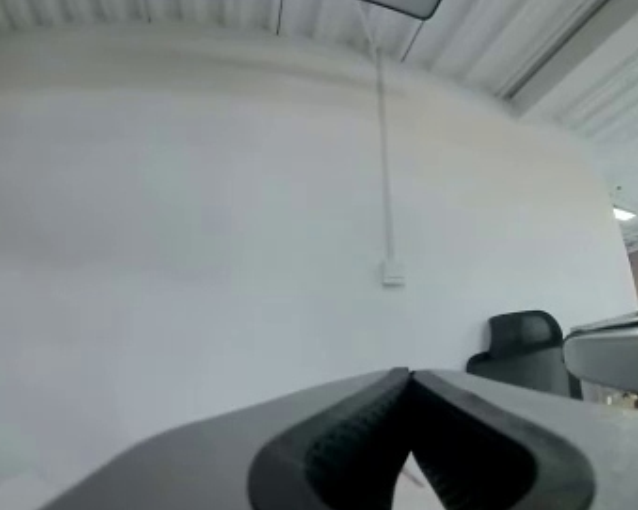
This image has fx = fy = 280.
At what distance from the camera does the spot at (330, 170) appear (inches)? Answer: 36in.
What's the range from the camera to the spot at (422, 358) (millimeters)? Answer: 820mm.
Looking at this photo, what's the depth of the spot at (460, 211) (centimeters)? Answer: 97cm.
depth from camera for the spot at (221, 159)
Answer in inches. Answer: 33in.
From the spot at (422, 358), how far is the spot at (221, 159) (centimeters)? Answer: 86cm.
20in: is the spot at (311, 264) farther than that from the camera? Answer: Yes.
